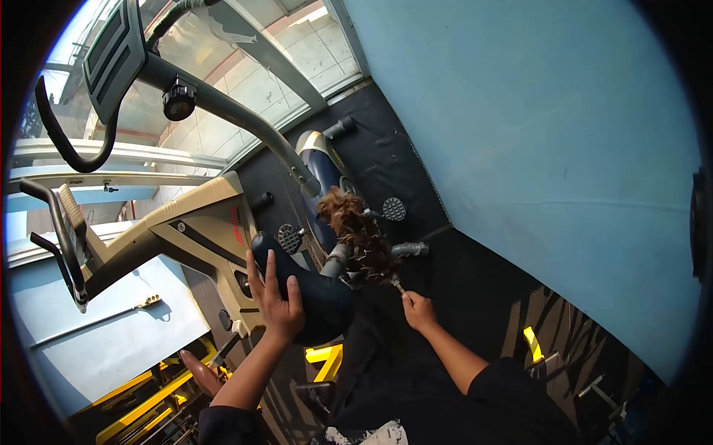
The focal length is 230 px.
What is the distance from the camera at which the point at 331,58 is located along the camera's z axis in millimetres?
1145

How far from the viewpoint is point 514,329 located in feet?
3.59

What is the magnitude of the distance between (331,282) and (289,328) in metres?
0.12

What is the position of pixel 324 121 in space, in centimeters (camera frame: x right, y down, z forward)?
(-19.0, -59.3, 120.6)

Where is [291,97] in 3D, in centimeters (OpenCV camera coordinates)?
(-41.3, -79.4, 122.5)

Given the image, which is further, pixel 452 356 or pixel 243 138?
pixel 243 138

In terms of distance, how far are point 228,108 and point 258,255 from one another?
0.38 metres

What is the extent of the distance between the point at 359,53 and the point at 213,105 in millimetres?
802

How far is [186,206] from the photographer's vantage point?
2.656 feet

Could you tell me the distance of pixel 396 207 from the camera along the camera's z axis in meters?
1.03

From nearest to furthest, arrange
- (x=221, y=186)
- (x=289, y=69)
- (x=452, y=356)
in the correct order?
(x=452, y=356) → (x=289, y=69) → (x=221, y=186)

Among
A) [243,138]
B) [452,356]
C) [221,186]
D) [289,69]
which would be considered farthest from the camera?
[243,138]

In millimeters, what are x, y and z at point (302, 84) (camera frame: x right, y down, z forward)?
(-276, -703, 962)

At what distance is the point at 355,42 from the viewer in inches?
30.87

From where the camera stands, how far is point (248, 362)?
1.013 feet

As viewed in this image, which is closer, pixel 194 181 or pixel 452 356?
pixel 452 356

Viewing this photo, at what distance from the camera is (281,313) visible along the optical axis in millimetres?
347

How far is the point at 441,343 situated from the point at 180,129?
233.1 centimetres

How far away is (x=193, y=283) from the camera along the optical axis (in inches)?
63.02

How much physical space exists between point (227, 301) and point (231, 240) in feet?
1.03

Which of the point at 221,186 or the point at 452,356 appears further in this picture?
the point at 221,186

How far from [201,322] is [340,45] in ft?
7.77

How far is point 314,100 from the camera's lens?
3.567 ft
